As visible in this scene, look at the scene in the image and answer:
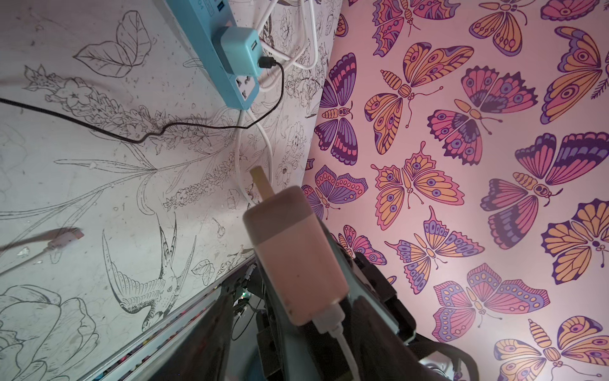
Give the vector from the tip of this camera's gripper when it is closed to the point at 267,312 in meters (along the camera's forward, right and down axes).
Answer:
(0.057, -0.019, 0.033)

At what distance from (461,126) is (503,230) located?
0.947 feet

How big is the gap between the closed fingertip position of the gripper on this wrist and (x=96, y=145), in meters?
0.214

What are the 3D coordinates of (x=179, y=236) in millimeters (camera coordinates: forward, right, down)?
(300, -161, 65)

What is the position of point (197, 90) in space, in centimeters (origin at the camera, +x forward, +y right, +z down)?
(26.5, -12.0, -11.2)

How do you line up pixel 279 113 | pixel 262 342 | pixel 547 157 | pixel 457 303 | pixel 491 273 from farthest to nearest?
pixel 457 303 > pixel 491 273 > pixel 547 157 > pixel 279 113 > pixel 262 342

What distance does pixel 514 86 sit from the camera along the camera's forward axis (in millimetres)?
536

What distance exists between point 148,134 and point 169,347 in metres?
0.315

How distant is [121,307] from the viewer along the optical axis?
0.250m

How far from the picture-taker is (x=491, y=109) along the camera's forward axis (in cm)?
55.8

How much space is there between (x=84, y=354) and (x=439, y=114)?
81.7 cm

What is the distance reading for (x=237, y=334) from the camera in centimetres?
56.3

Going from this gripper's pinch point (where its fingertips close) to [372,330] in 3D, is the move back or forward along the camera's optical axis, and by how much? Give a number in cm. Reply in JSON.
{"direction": "back", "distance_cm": 2.2}

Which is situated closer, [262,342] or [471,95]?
[262,342]

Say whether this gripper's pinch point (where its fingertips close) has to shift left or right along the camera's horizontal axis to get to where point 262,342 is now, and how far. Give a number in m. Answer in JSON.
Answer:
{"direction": "left", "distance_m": 0.023}

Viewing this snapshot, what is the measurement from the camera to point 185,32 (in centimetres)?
22.9

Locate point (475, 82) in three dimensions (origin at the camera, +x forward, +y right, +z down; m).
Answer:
(0.564, 0.479, -0.259)

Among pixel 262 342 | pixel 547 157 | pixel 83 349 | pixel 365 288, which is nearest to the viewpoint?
pixel 365 288

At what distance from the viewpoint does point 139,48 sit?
0.197m

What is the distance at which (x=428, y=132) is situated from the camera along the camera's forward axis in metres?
0.618

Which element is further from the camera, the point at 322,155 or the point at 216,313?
the point at 322,155

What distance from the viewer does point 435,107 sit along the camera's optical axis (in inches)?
23.81

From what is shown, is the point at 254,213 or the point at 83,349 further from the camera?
the point at 83,349

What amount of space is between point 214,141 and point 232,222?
0.529 feet

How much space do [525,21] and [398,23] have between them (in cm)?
28.7

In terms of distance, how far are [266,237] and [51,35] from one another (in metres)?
0.207

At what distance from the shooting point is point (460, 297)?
0.642m
